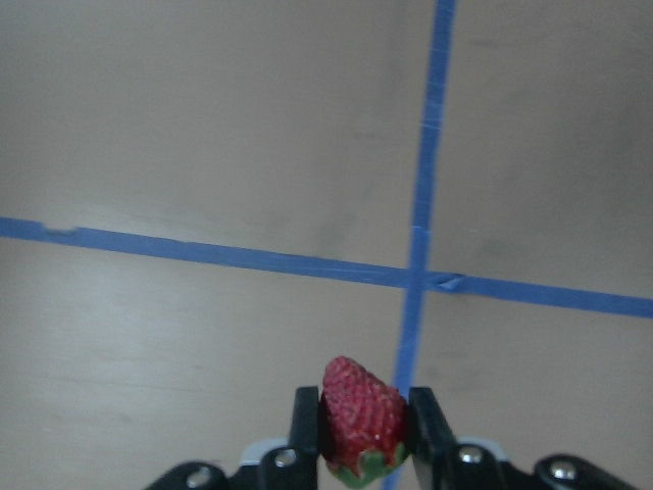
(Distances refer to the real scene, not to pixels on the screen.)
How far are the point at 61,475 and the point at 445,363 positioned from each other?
0.22 meters

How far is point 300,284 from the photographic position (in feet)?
0.82

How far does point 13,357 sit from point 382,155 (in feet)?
0.73

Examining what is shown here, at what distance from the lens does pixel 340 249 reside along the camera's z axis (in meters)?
0.25

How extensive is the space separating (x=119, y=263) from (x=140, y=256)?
0.038 ft

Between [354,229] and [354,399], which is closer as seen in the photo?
[354,399]

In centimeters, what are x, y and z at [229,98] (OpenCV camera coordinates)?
(-5.1, -7.6, 24.3)

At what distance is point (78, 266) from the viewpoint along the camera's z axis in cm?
24.9

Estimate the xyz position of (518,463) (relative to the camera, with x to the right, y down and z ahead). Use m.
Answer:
(0.104, 0.119, 0.257)

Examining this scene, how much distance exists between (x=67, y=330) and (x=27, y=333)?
0.02 meters

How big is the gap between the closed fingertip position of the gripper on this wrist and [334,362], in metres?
0.02

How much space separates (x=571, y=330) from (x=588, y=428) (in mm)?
55

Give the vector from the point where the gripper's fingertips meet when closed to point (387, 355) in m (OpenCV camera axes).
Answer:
(0.019, 0.001, 0.093)

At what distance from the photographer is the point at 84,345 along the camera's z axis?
9.93 inches

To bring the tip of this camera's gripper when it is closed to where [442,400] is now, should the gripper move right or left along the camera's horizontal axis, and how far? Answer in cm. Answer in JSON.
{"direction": "right", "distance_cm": 4.9}

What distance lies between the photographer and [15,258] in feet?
0.81

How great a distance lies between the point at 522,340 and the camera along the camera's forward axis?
0.25 m

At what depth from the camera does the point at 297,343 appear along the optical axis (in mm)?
252

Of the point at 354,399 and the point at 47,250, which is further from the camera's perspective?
the point at 47,250

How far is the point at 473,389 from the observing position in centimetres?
25.4

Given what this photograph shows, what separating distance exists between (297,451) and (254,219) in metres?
0.15

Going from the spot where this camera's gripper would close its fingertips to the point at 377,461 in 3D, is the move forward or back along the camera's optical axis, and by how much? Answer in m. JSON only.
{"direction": "back", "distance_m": 0.024}

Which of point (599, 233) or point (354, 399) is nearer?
point (354, 399)

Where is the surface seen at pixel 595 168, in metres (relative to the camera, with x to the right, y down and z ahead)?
(0.139, -0.040, 0.245)

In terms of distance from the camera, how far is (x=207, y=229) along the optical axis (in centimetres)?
24.8
